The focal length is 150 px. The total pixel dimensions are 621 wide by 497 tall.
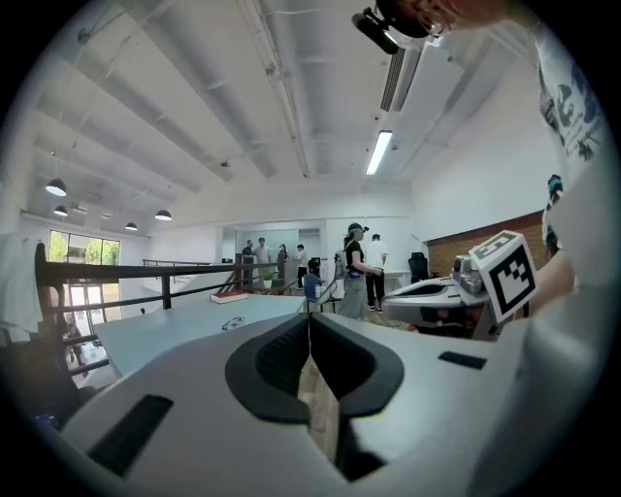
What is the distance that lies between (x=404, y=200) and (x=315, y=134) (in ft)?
10.242

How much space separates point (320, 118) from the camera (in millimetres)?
2318

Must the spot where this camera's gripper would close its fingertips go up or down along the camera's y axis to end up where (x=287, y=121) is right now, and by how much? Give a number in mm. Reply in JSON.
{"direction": "up", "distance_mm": 2333}

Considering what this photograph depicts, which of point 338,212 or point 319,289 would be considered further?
point 338,212

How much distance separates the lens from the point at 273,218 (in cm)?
429.5

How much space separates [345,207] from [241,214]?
330.1 centimetres

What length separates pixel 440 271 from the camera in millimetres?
2909

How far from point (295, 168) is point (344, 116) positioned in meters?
2.233

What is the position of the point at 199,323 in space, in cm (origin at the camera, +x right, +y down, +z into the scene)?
(-59.7, 43.7, 62.3)

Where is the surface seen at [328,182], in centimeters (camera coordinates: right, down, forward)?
(58.0, -187.3, 423.0)

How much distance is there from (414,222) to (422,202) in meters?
0.638

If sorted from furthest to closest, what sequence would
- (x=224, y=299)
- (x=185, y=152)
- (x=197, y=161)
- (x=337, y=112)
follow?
(x=197, y=161)
(x=185, y=152)
(x=337, y=112)
(x=224, y=299)

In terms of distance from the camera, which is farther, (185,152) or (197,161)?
(197,161)

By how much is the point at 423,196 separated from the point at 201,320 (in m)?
4.890

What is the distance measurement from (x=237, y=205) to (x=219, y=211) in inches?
28.56

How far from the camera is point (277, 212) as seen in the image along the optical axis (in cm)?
431.9

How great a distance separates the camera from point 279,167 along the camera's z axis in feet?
13.604

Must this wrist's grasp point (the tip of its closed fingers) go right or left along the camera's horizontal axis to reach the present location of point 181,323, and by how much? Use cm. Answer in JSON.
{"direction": "left", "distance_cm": 69.3}

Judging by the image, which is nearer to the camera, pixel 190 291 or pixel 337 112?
pixel 190 291

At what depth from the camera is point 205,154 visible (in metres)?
3.230

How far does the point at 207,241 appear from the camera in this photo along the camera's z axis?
14.991 ft

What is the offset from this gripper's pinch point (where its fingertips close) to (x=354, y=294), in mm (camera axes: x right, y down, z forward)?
(598, 633, 1741)

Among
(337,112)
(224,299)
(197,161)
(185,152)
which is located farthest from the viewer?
(197,161)

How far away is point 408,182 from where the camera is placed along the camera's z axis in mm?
3908

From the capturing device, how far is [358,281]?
6.058 ft

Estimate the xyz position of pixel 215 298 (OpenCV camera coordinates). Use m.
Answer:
(-0.770, 0.455, 1.044)

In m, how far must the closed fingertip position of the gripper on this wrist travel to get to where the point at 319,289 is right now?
2.407
